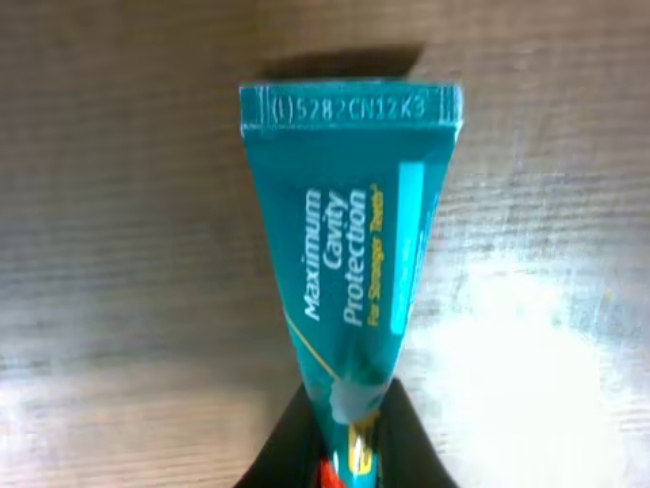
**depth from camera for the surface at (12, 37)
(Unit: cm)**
7.2 cm.

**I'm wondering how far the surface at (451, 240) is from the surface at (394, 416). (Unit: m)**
0.036 m.

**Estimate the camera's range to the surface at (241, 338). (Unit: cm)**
9.5 cm.

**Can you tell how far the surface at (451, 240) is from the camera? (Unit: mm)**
88 mm.

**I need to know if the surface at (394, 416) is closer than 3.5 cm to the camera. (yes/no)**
No.

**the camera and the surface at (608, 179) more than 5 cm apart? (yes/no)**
Yes.

